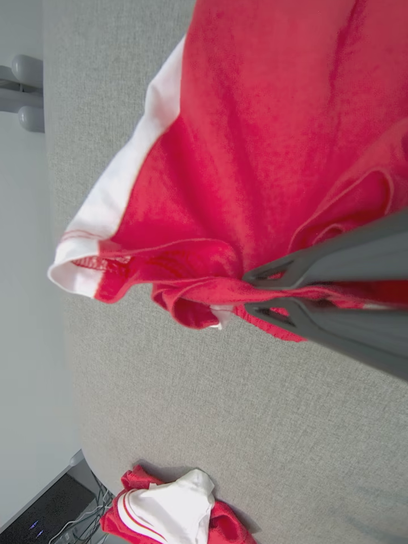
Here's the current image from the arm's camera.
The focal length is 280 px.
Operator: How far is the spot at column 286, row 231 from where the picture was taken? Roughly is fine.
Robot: 5 in
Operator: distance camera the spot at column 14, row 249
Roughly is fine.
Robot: 22 in
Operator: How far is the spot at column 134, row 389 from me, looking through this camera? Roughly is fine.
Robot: 13 in
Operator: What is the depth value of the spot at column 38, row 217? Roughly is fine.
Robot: 23 in
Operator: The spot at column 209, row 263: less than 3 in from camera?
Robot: No
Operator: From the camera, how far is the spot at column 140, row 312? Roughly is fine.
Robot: 11 in
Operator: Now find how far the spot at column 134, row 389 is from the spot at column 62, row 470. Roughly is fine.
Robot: 33 in
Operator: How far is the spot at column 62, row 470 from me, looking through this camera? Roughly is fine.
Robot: 34 in
